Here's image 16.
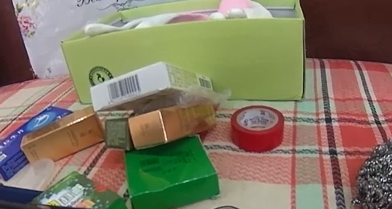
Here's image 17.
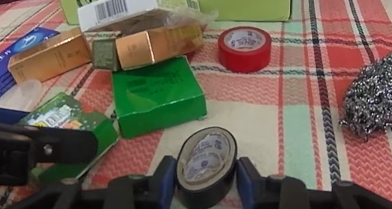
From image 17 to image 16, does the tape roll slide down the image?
yes
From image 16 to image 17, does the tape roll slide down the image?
no
